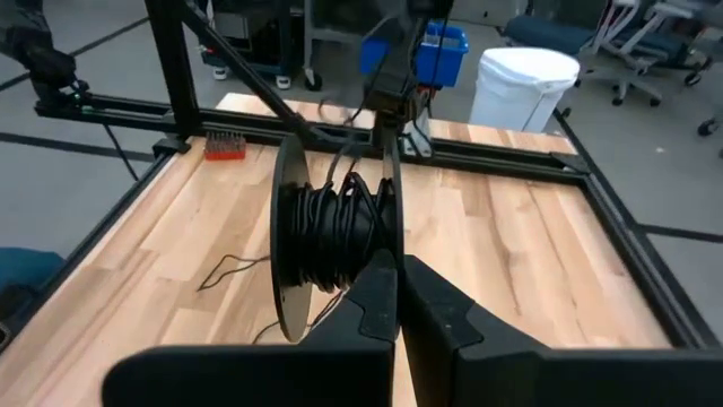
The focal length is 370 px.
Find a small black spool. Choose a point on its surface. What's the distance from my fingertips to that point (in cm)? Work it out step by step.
Where the fingertips would meet: pixel (398, 267), depth ≈ 10.9 cm
Small black spool: pixel (328, 224), depth ≈ 12.5 cm
Forward = object depth − fingertip depth = 12.5 − 10.9 = 1.6 cm
Right of the fingertips ≈ -2.2 cm
Down from the fingertips ≈ -1.2 cm
Total distance = √(forward² + right² + down²) = √(1.6² + (-2.2)² + (-1.2)²) = 3.0 cm
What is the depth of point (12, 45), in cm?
58.1
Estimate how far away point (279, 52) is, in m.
2.453
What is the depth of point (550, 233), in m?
0.562
